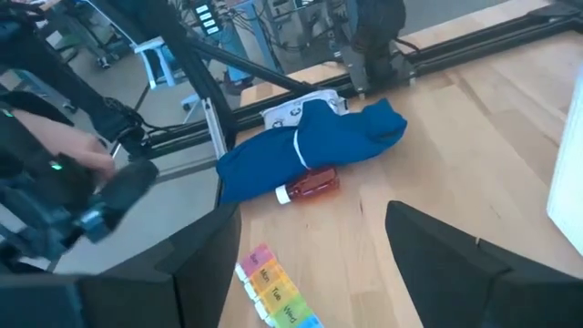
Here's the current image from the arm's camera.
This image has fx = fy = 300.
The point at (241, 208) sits 0.533 m from the camera.
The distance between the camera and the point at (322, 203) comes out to 0.482 m.
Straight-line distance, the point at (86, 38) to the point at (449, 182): 4.578 m.
